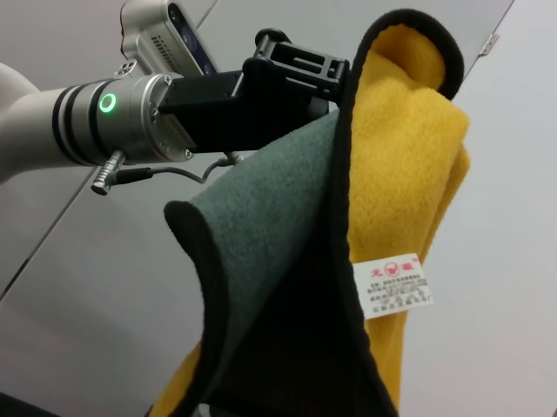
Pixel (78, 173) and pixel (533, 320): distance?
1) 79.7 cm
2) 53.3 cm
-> 2) 53.3 cm
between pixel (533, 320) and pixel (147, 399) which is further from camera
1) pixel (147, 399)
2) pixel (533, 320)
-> 1) pixel (147, 399)
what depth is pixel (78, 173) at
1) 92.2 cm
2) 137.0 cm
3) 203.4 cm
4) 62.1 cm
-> 4) 62.1 cm
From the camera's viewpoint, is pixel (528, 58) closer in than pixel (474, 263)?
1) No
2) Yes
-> 1) No
